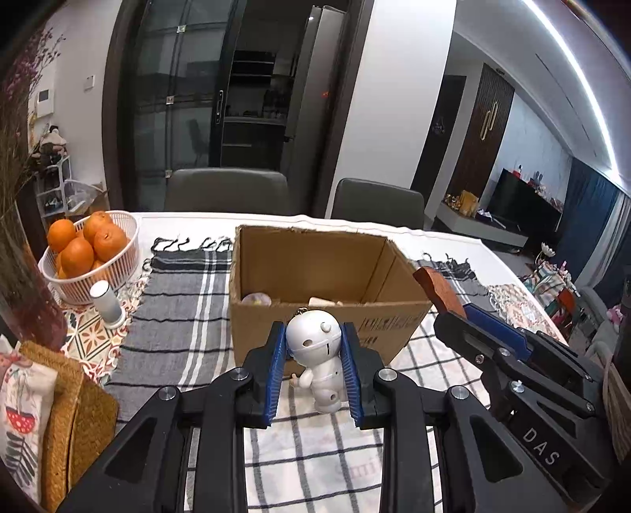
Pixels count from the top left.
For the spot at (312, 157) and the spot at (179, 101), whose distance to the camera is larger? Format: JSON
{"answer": "spot at (312, 157)"}
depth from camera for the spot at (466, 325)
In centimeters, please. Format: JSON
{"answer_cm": 10.6}
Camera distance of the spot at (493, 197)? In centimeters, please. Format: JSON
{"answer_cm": 251.2}
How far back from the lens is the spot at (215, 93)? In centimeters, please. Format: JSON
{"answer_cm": 107.5}
